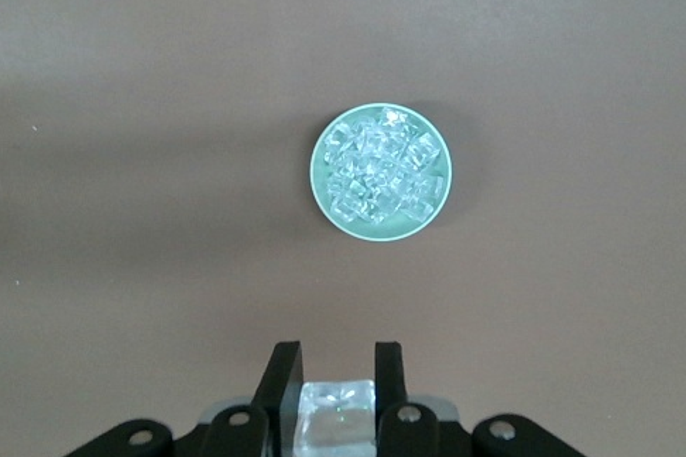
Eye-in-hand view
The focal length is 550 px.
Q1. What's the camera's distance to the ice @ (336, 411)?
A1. About 14.8 centimeters

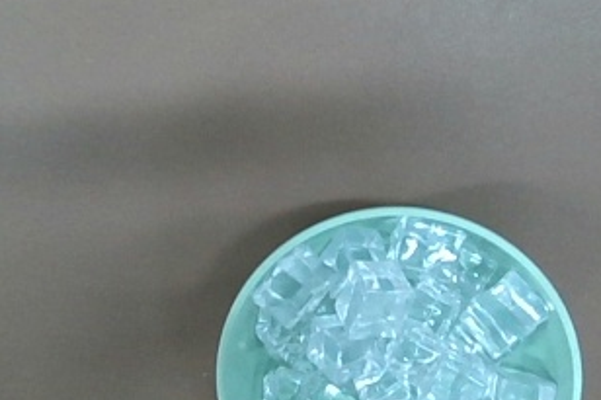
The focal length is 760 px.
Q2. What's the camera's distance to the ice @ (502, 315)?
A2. About 28.4 centimeters

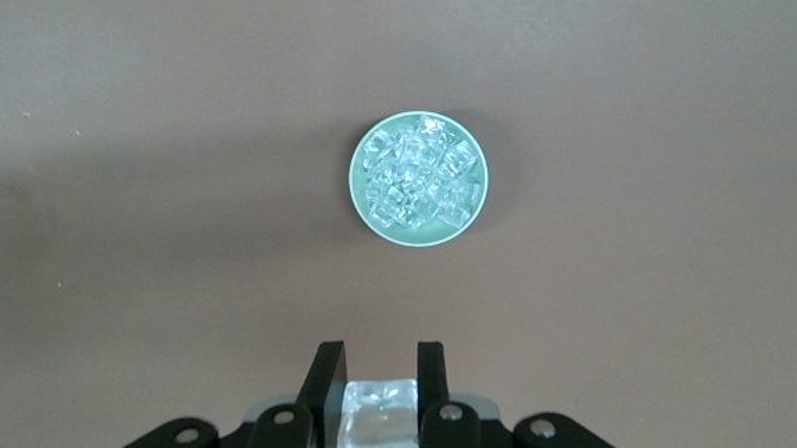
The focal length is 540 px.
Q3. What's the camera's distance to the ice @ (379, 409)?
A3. About 14.4 centimeters

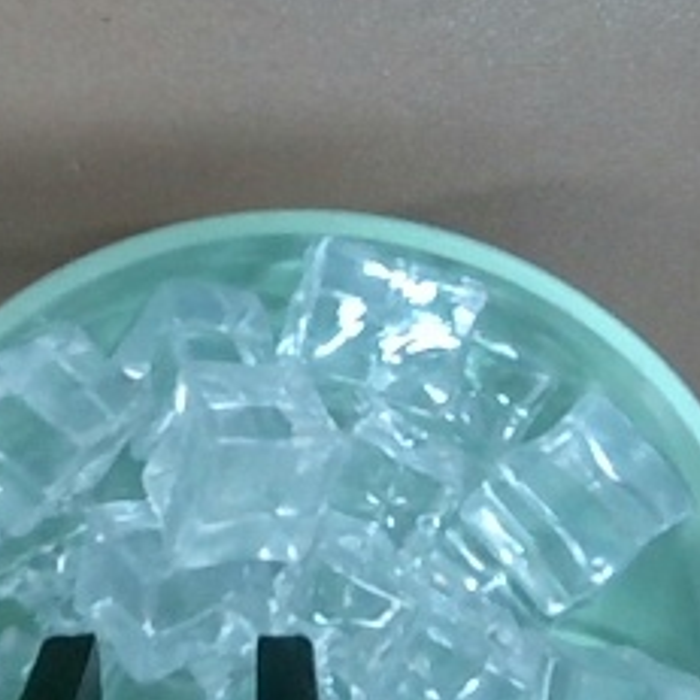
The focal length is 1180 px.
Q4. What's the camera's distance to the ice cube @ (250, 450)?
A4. About 17.0 centimeters

